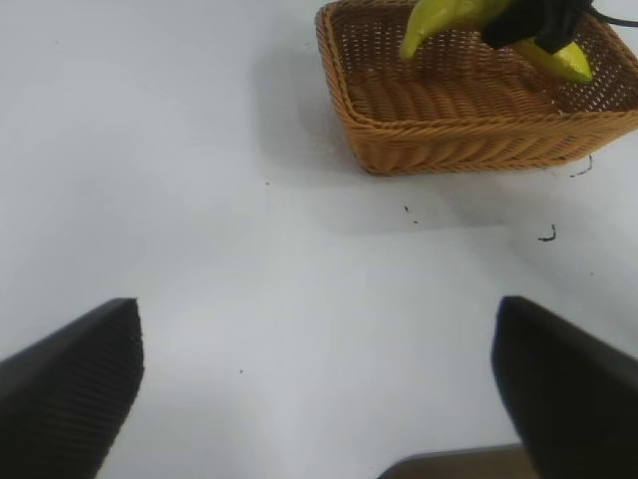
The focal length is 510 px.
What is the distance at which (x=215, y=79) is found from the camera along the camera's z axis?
44.5cm

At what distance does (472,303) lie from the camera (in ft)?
1.095

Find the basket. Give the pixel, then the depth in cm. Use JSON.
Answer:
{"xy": [450, 139], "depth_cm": 33.7}

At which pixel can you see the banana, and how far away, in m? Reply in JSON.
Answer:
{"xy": [439, 20], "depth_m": 0.352}

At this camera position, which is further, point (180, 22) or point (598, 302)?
point (180, 22)

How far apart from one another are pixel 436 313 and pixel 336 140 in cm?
16.3

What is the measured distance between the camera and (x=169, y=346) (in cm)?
30.3

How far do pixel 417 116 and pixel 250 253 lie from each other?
18.2 cm

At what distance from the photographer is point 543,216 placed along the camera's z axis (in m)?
0.381

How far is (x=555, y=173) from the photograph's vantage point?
0.408m

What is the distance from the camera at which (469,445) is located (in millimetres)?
282

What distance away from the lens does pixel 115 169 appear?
1.239 ft

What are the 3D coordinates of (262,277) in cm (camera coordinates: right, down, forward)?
(-4.1, 3.4, 33.4)

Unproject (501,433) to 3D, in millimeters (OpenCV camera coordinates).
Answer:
(98, 115, 288)

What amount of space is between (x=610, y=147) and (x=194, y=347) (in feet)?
1.204

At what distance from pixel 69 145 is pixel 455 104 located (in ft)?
1.005

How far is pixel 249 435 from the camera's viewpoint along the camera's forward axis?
278 mm

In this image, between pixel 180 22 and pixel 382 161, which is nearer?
pixel 382 161

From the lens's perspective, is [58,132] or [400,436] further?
[58,132]
